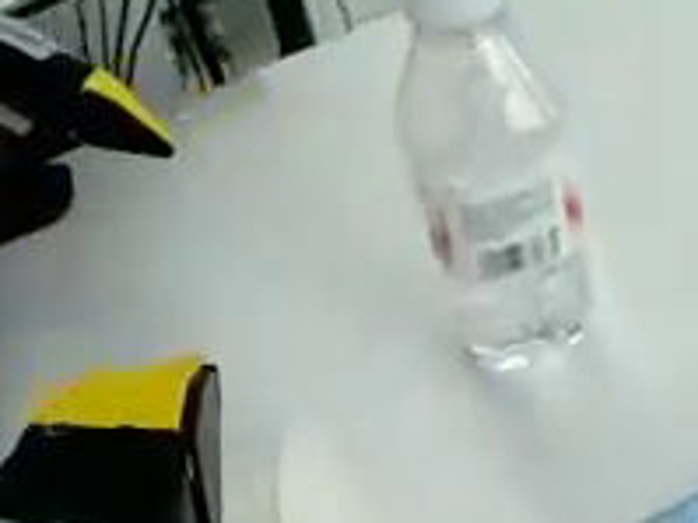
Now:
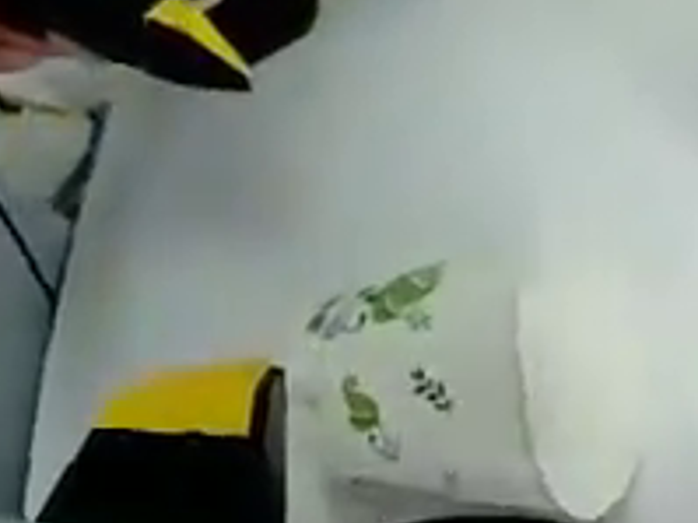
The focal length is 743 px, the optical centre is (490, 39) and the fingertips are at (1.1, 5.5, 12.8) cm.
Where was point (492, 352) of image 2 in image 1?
[261, 522]
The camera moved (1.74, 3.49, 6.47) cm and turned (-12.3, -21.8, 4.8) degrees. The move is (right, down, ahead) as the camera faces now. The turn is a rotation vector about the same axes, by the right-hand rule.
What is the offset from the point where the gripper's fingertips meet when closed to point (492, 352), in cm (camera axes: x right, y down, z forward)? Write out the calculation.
In image 1: (261, 522)
Lens distortion: too large to triangulate
Depth by eye ~ 13.8 cm
Right of the camera ~ 0.0 cm
Down from the camera ~ 6.2 cm
From the fingertips = (right, down, depth) - fingertips = (0.0, 6.2, 13.8) - (1.1, 5.5, 12.8) = (-1.1, 0.7, 1.0) cm
Would the fingertips close on that exact spot? maybe
